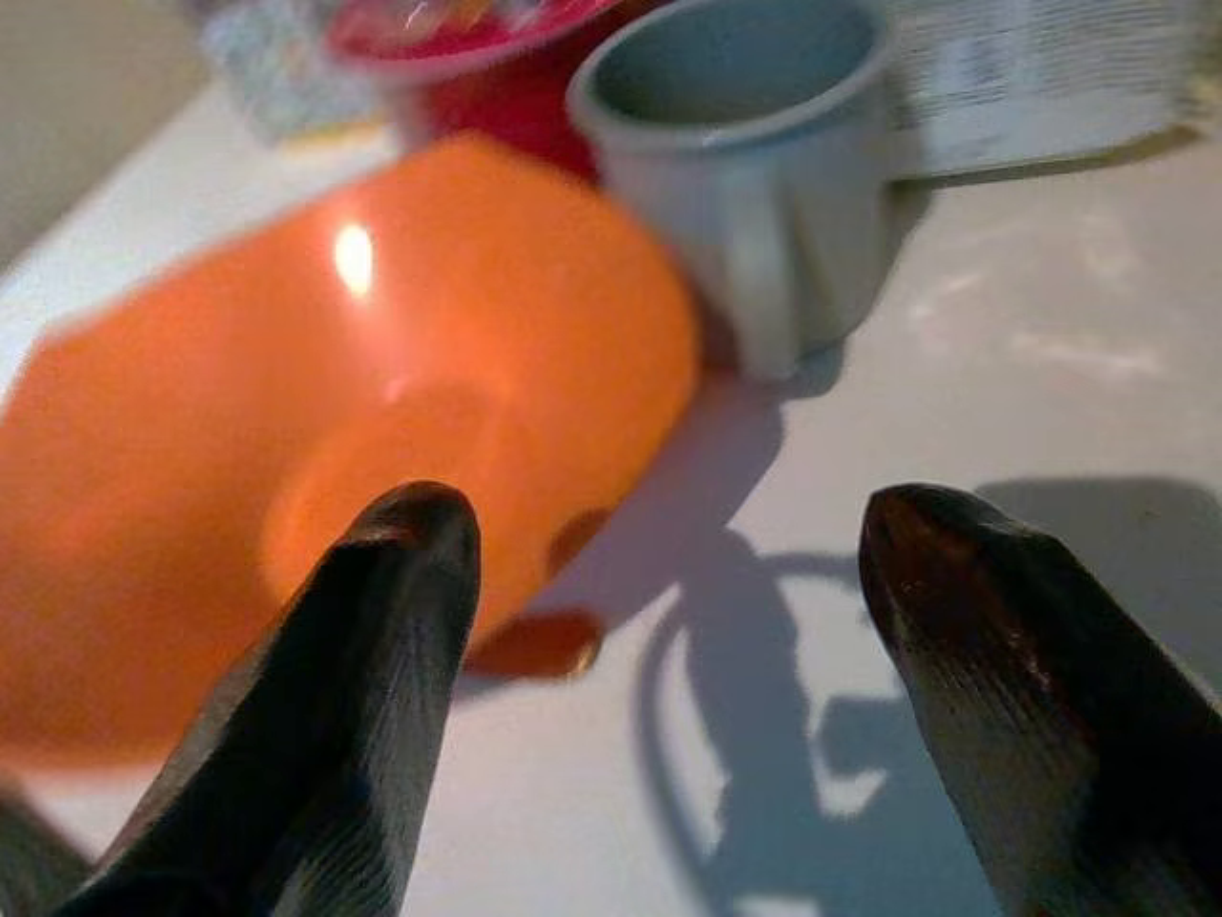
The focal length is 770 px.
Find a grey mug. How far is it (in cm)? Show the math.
Position in the image: (755, 132)
Endpoints: (663, 236), (889, 69)
Size in pixels = sqrt((889 - 663)^2 + (236 - 69)^2) = 281 px
Actual size ≈ 6.7 cm
Distance = focal length * actual size / size in pixels = 770 * 6.7 / 281 = 18.4 cm
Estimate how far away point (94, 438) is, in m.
0.223
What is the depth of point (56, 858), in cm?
18.9
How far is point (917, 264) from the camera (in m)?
0.249
